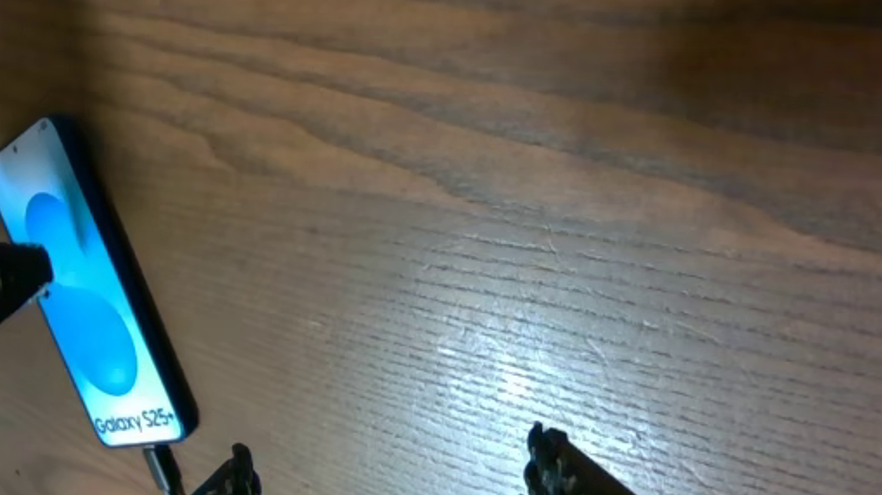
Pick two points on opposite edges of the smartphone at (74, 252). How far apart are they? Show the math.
Actual span: about 15.6 cm
Edges: (23, 134), (156, 442)
Span in the image = sqrt((156 - 23)^2 + (442 - 134)^2) = 335 px
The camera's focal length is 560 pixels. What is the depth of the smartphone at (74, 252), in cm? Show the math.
Distance from the camera = focal length * actual span / span in the image = 560 * 15.6 / 335 = 26.1 cm
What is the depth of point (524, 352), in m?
0.177
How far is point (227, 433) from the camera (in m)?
0.257
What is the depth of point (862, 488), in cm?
14.4
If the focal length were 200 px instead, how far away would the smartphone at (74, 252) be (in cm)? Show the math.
Distance from the camera = focal length * actual span / span in the image = 200 * 15.6 / 335 = 9.3 cm
